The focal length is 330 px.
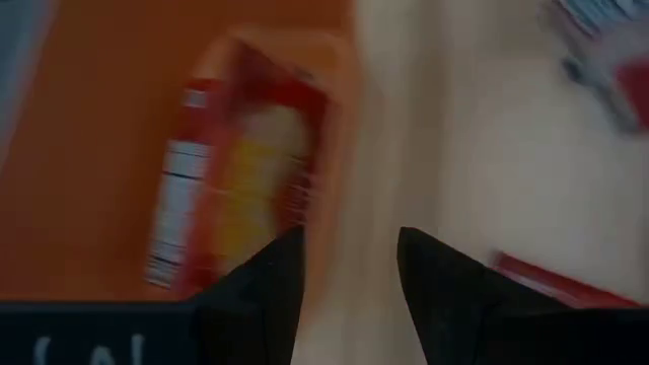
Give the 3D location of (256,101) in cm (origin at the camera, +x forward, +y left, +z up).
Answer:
(18.9, 4.1, 4.8)

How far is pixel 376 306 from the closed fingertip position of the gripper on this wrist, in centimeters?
12.3

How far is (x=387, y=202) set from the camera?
22.4cm

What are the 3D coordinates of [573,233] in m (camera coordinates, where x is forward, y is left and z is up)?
(0.189, -0.144, -0.028)

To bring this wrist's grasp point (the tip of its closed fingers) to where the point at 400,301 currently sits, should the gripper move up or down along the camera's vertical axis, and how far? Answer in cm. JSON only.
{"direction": "down", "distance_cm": 5.6}

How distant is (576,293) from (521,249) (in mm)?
35

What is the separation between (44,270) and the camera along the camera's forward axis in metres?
0.193

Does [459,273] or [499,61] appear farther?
[499,61]

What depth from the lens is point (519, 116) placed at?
0.684ft

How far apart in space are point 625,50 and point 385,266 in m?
0.191

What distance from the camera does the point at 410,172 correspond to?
0.223 metres

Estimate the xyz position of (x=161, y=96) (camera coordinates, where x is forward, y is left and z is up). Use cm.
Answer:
(24.7, 12.5, 6.7)

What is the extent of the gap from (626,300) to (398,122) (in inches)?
6.47

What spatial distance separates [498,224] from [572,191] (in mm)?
46

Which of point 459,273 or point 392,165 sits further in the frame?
point 392,165

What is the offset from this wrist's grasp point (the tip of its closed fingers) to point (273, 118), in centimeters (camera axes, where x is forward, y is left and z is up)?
(8.3, 4.2, 5.9)

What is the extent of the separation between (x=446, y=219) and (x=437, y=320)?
14.4 cm

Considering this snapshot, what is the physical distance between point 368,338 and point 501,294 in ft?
0.557

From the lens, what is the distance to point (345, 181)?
0.235m

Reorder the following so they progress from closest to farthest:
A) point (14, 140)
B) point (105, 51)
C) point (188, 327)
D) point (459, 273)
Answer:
point (188, 327)
point (459, 273)
point (14, 140)
point (105, 51)

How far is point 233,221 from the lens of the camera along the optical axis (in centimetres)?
18.1

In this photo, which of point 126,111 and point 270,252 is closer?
point 270,252

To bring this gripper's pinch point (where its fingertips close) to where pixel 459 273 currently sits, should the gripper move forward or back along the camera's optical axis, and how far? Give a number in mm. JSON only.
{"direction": "back", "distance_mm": 38}

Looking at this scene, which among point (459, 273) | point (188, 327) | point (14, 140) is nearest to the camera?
point (188, 327)

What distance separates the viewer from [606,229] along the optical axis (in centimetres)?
18.5

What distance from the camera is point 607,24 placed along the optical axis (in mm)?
193

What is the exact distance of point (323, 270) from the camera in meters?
0.228
